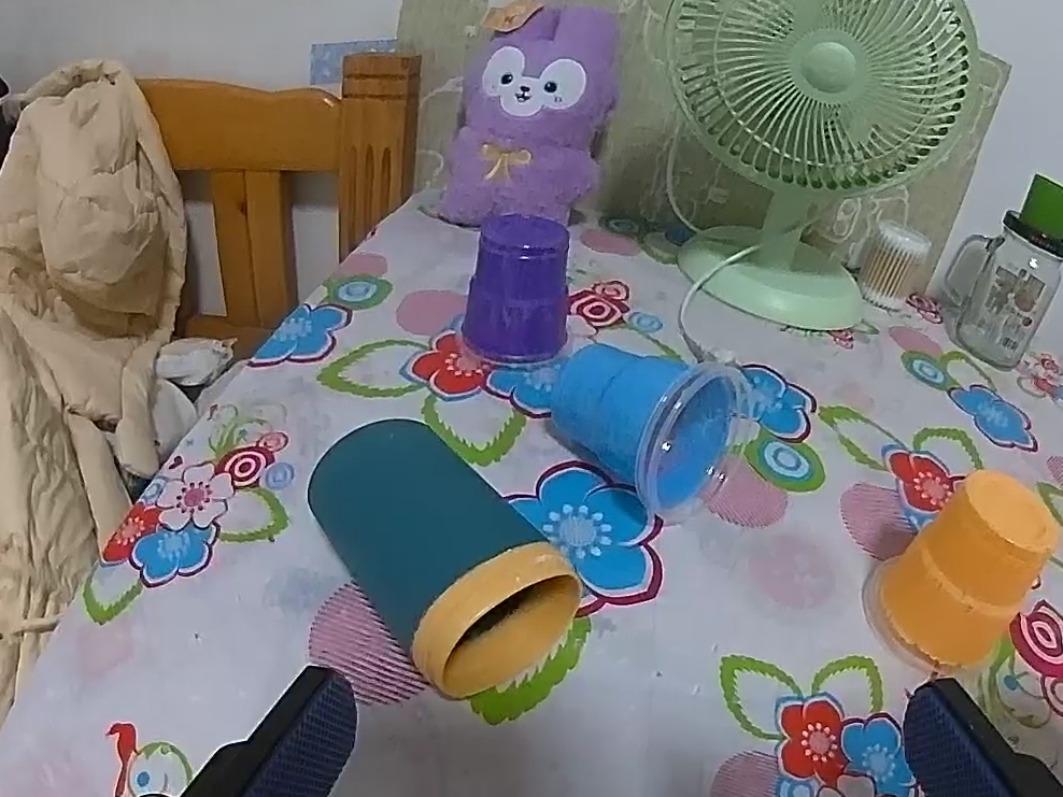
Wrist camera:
From the camera's view, which side of the purple cup seen at (519, 293) should I push, right or left, to slide it away from the green desk fan? -> right
To swap the places of the green desk fan and the purple plush, which way in the image must the green desk fan move, left or right? -> left
Suppose I flip the picture like a mirror. Where does the purple plush land relative to the orange cup seen at (949, 594): left or right? -> right
Suppose the orange cup seen at (949, 594) were placed in the purple plush's spot. Would it appear larger in the camera image than it does now? -> no
